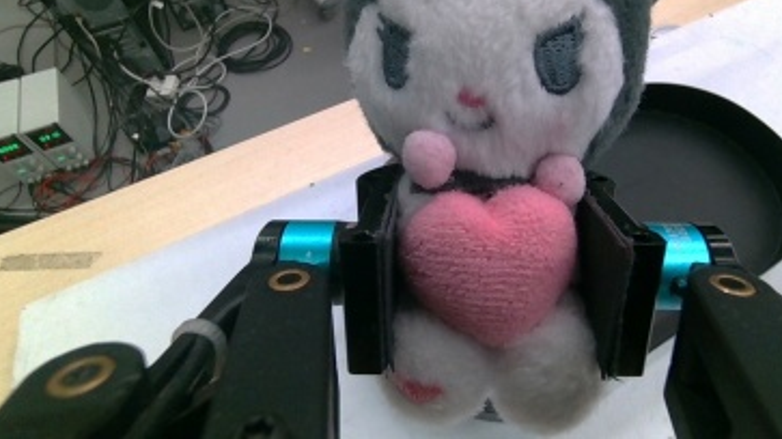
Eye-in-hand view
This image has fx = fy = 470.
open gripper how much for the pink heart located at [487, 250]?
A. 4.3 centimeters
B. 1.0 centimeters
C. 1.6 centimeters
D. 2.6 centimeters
D
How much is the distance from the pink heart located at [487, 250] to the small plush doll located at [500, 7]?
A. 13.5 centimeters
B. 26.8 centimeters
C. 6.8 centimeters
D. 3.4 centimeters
D
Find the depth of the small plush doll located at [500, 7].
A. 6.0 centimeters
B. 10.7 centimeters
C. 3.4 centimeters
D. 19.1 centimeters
A
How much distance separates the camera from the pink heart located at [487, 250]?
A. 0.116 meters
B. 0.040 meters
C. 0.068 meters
C
